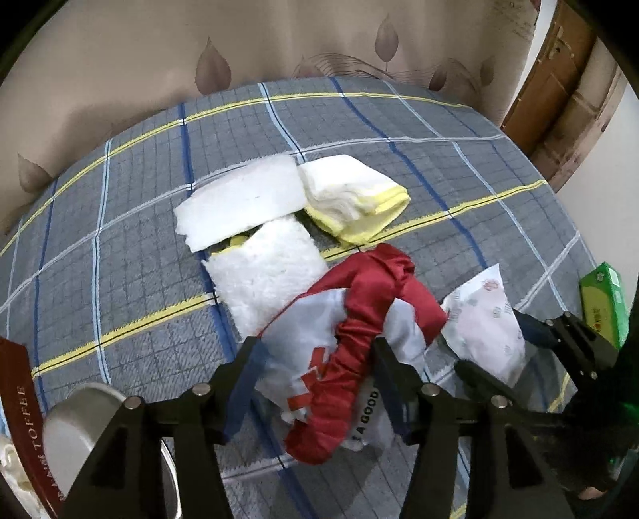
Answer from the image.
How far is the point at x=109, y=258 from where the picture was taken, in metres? about 0.151 metres
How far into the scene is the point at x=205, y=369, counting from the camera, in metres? about 0.130 metres
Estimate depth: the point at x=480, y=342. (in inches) about 5.2 inches
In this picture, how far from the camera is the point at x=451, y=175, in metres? about 0.226 metres
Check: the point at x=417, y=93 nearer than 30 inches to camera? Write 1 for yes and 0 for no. 1
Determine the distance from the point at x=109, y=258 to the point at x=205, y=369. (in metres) about 0.129 metres
